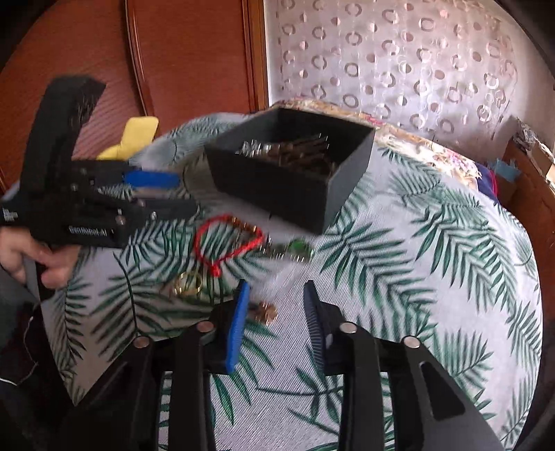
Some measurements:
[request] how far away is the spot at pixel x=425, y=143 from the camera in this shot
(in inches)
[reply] 36.4 in
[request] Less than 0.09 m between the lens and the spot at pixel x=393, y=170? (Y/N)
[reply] N
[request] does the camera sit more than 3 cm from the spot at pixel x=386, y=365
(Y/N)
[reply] Y
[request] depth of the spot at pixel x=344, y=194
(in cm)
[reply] 17.7 cm
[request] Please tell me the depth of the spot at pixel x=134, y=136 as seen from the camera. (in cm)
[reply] 47.8 cm
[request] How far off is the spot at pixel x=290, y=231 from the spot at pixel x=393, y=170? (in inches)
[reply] 6.6 in
